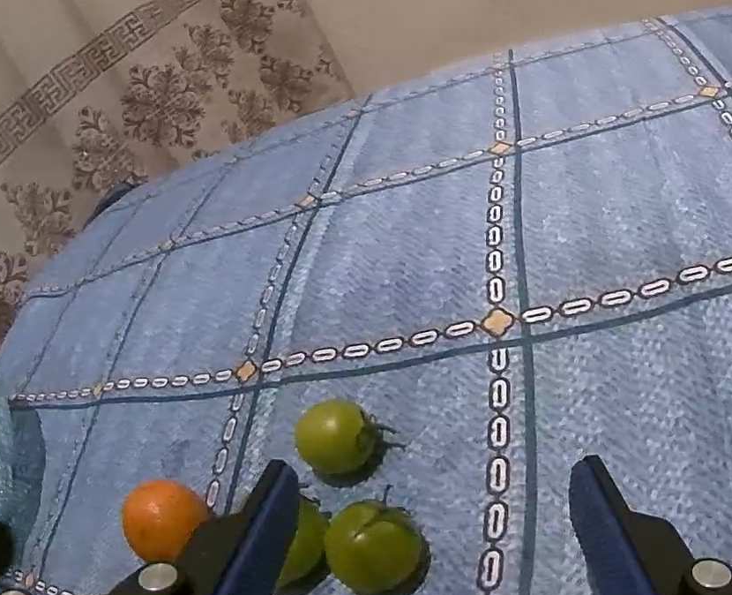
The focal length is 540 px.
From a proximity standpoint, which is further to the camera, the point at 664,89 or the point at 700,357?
the point at 664,89

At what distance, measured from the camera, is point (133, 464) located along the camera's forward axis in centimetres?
25.5

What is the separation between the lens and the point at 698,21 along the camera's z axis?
0.30 m

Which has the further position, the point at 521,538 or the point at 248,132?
the point at 248,132

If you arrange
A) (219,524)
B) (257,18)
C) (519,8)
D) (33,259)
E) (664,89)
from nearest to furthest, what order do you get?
1. (219,524)
2. (664,89)
3. (33,259)
4. (519,8)
5. (257,18)

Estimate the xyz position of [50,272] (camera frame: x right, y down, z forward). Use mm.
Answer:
(-334, -30, 503)

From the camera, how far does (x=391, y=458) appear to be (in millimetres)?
192

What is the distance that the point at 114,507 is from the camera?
0.24 metres

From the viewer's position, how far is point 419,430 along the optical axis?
0.19 metres

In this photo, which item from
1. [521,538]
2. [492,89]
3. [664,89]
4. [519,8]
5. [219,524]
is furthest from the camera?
[519,8]

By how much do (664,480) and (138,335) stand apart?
1.001 ft

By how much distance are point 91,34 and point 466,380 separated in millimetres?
689

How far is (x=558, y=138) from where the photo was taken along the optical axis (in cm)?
27.6

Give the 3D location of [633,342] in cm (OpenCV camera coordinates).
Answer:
(9.3, 1.5, 17.3)

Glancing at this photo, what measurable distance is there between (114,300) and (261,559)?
33.9cm

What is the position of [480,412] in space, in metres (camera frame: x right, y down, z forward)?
(0.040, 0.041, 0.187)

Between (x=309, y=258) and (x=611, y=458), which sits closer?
(x=611, y=458)

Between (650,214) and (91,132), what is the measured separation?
2.117ft

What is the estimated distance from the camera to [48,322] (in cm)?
42.4

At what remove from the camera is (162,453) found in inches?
9.87

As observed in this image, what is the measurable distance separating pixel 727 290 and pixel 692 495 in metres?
0.08

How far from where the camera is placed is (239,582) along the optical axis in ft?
0.26

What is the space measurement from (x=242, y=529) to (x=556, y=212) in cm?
19.8
